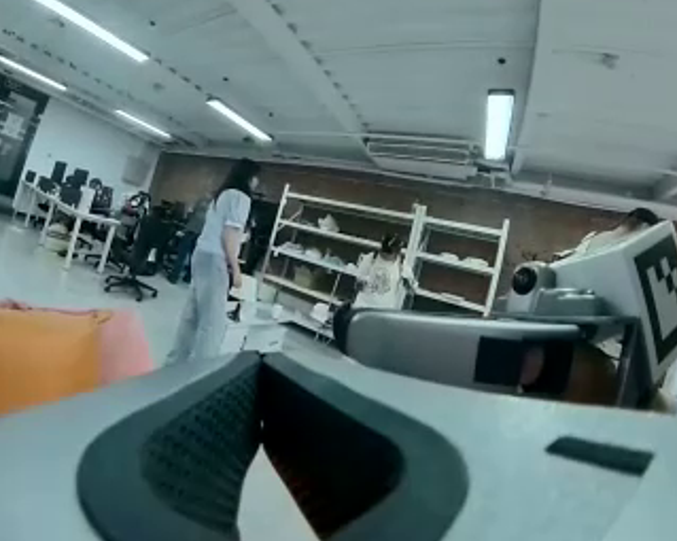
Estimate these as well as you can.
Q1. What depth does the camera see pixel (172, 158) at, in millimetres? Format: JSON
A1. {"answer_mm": 4826}

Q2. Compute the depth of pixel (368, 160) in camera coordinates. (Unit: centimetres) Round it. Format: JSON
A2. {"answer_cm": 474}

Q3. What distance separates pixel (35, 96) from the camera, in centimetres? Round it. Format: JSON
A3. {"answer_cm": 318}

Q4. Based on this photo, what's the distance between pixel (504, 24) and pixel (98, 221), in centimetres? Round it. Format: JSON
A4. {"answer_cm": 453}

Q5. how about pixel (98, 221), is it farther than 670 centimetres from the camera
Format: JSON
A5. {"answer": false}

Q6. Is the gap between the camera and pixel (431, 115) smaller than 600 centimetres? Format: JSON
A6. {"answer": true}

